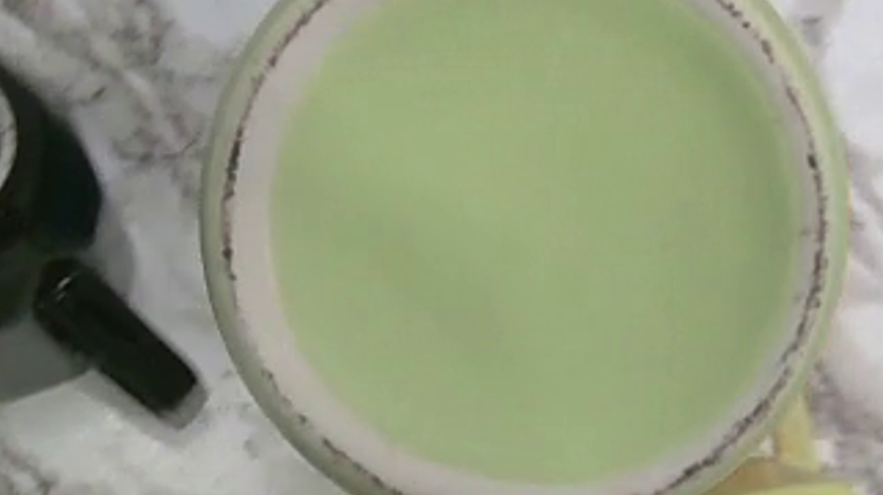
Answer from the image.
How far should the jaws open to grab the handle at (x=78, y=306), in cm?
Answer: 1.7 cm.
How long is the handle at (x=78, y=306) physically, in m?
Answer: 0.054 m.
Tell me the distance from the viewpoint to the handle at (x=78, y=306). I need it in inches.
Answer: 11.0 in.
